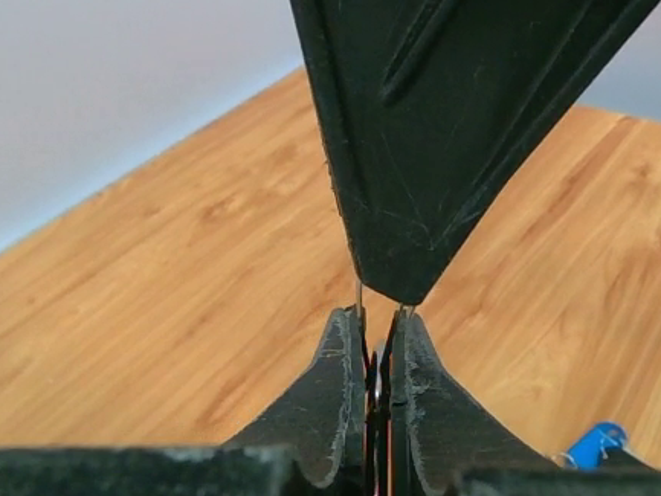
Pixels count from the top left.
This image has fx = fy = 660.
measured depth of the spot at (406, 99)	99 mm
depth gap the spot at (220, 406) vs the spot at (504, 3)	406 mm
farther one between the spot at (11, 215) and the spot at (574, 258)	the spot at (11, 215)
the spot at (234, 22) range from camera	861 mm
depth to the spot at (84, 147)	759 mm
